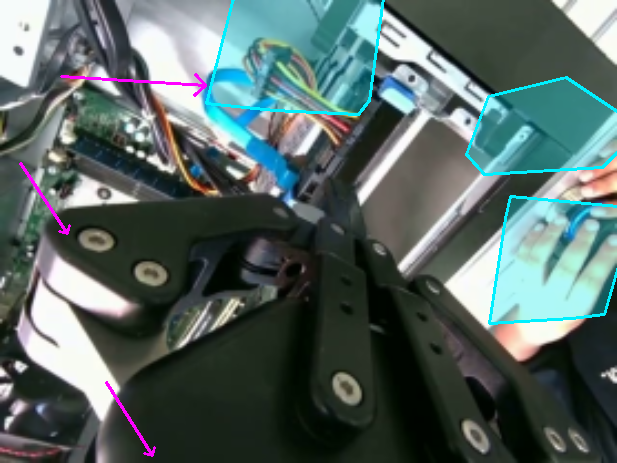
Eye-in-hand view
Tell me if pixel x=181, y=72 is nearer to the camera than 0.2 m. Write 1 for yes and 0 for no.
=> 0
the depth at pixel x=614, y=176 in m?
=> 0.351
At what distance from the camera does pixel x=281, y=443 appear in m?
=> 0.061
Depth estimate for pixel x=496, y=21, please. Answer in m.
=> 0.144
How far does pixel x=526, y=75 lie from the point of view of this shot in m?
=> 0.155
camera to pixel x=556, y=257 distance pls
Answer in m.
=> 0.394
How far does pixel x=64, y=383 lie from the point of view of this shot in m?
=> 0.329
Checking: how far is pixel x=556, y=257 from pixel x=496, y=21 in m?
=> 0.331
